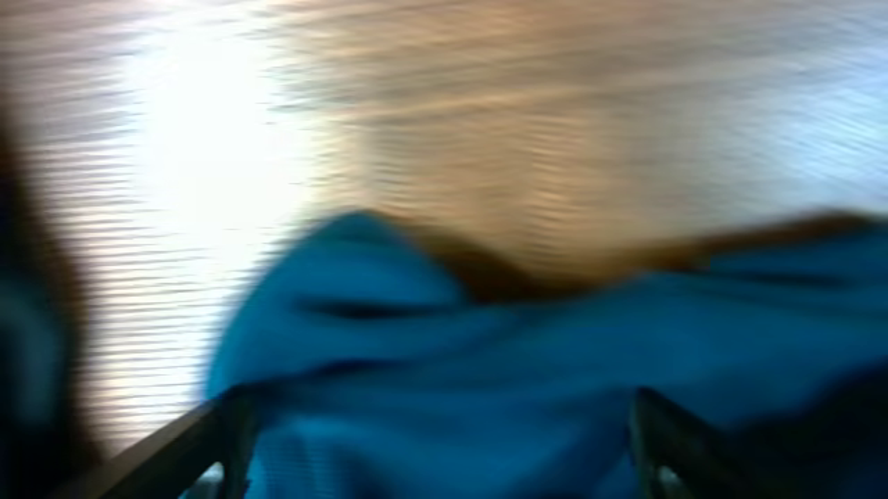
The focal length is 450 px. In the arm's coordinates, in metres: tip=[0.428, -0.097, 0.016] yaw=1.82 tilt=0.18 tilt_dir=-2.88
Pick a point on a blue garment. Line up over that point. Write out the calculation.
Blue garment: pixel (448, 397)
Spot straight below the gripper: (441, 362)
Error right in the picture ≈ 0.001 m
Error up in the picture ≈ -0.011 m
Picture right, in the arm's axes = (cos(yaw), sin(yaw)) = (cos(1.82), sin(1.82)) = (-0.247, 0.969)
Picture up, in the arm's axes = (-sin(yaw), cos(yaw)) = (-0.969, -0.247)
Move = error right × picture right + error up × picture up = 0.001 × (-0.247, 0.969) + (-0.011) × (-0.969, -0.247) = (0.010, 0.004) m
Target = tip + move = (0.428, -0.097) + (0.010, 0.004) = (0.438, -0.093) m
Length of the move = √(0.010² + 0.004²) = 0.011 m
Lined up before moving (within 0.02 m)? 0.011 < 0.02, so yes
